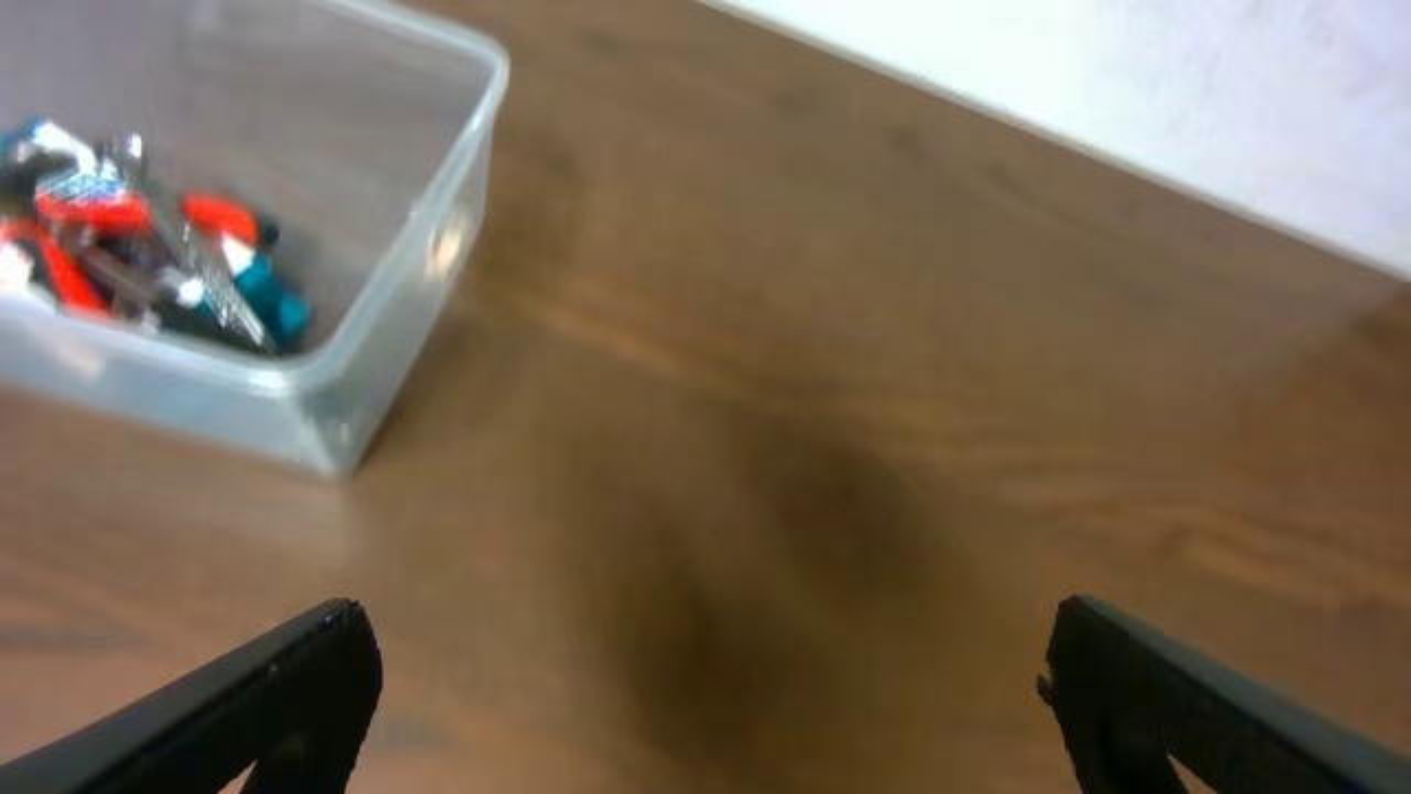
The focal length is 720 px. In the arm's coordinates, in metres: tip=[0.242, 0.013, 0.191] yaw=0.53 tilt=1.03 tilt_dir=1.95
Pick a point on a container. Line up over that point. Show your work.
Container: pixel (311, 106)
Spot straight below the gripper: (568, 787)
Offset right in the image ≈ -0.174 m
Offset up in the image ≈ 0.319 m
Image right, in the arm's axes = (cos(yaw), sin(yaw)) = (cos(0.53), sin(0.53)) = (0.863, 0.506)
Image up, in the arm's axes = (-sin(yaw), cos(yaw)) = (-0.506, 0.863)
Move = offset right × image right + offset up × image up = -0.174 × (0.863, 0.506) + 0.319 × (-0.506, 0.863) = (-0.312, 0.187) m
Goal = tip + move = (0.242, 0.013) + (-0.312, 0.187) = (-0.070, 0.200) m
Length of the move = √((-0.312)² + 0.187²) = 0.364 m
Lined up before the move (within 0.02 m)? 0.364 ≥ 0.02, so no
